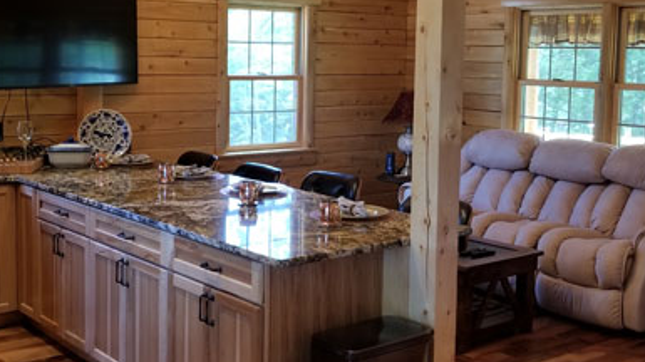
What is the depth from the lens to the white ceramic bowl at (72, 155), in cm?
494.5
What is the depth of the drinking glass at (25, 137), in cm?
527.7
